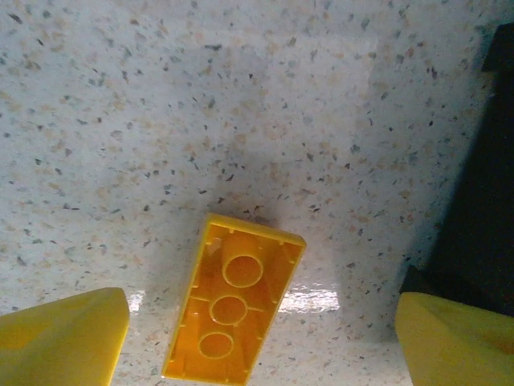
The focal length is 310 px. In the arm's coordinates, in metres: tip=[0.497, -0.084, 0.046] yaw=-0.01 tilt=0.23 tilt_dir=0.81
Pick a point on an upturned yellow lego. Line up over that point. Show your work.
Upturned yellow lego: at (233, 301)
Spot straight below the gripper: (256, 288)
Error right in the image ~ -0.008 m
Error up in the image ~ -0.006 m
Image right, in the arm's axes = (cos(yaw), sin(yaw)) = (cos(-0.01), sin(-0.01)) = (1.000, -0.010)
Image up, in the arm's axes = (-sin(yaw), cos(yaw)) = (0.010, 1.000)
Move = error right * image right + error up * image up = -0.008 * (1.000, -0.010) + (-0.006) * (0.010, 1.000) = (-0.008, -0.006) m
Target = tip + move = (0.497, -0.084) + (-0.008, -0.006) = (0.489, -0.090) m
Length of the move = sqrt((-0.008)**2 + (-0.006)**2) = 0.010 m
Lined up already (within 0.02 m)? 0.010 < 0.02, so yes
